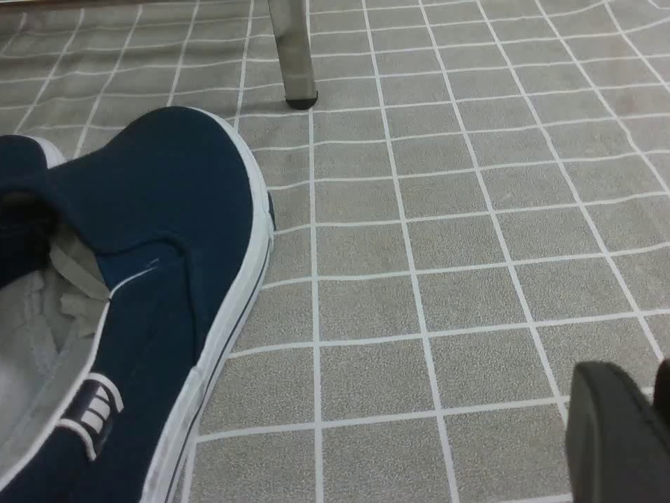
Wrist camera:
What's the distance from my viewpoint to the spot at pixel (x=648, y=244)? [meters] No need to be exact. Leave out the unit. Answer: 0.32
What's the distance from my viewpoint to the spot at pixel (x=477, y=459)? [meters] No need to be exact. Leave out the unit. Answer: 0.25
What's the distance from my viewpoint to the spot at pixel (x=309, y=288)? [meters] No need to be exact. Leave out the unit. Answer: 0.33
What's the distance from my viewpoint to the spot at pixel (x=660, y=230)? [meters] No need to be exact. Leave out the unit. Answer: 0.33
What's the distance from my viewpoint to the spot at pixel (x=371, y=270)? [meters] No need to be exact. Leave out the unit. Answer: 0.33
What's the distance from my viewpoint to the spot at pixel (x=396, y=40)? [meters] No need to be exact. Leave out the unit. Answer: 0.53
